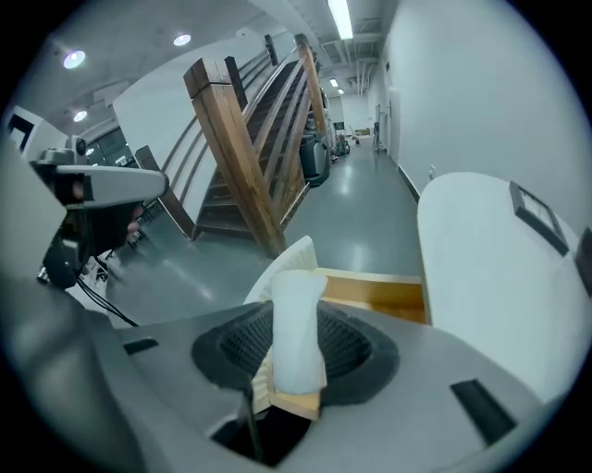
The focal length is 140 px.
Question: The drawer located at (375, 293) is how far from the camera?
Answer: 23.1 cm

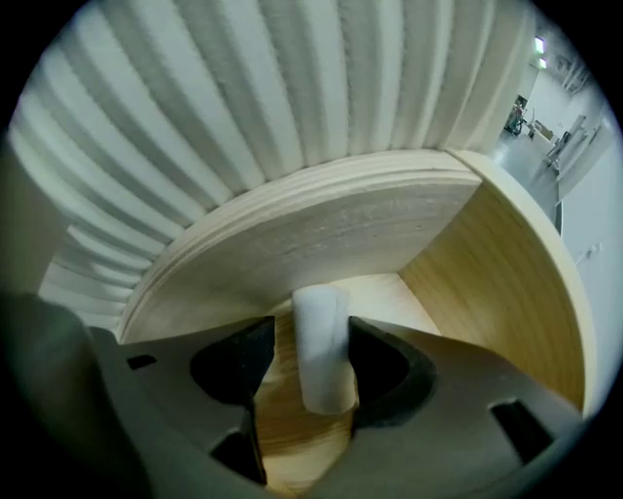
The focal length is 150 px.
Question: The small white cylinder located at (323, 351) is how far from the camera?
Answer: 8.3 cm

